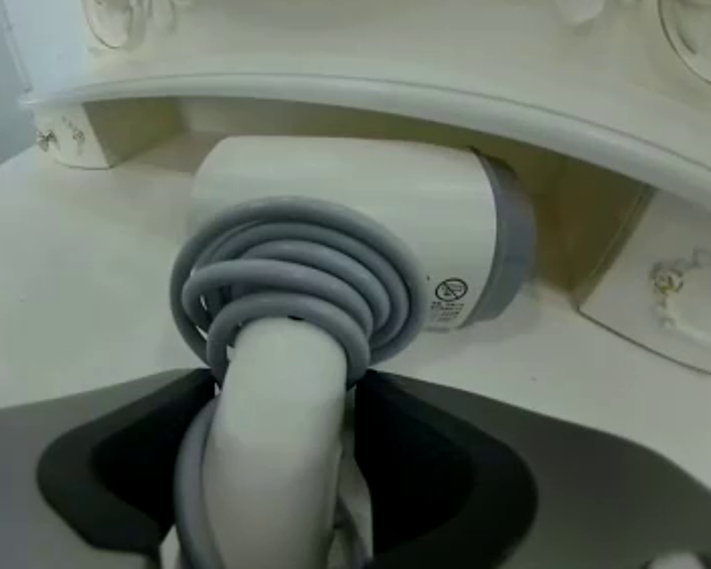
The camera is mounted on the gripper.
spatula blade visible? no
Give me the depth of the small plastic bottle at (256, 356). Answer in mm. This photo doesn't show any small plastic bottle.
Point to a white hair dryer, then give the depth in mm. (349, 225), 81mm
